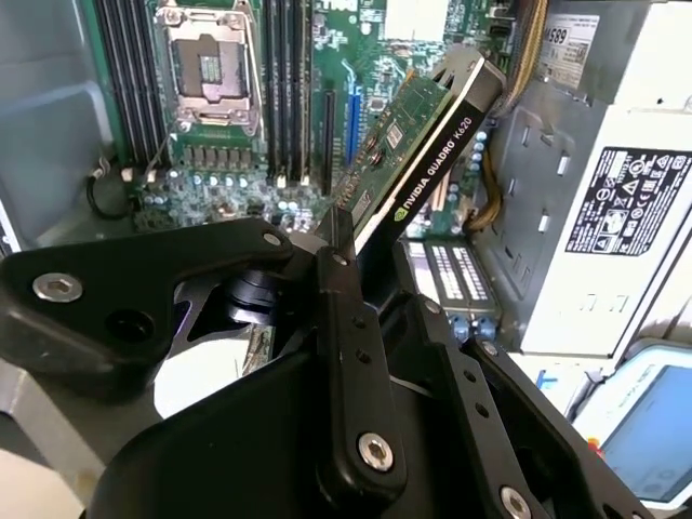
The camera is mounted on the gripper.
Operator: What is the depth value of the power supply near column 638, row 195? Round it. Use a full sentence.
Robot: From the viewpoint of this photo, the power supply near column 638, row 195 is 24 cm away.
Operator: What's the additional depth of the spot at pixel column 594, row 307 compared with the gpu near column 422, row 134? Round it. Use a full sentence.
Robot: The spot at pixel column 594, row 307 is farther from the camera than the gpu near column 422, row 134 by 15 cm.
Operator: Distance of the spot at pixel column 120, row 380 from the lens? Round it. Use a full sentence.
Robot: Along the camera's viewing axis, the spot at pixel column 120, row 380 is 6 cm out.
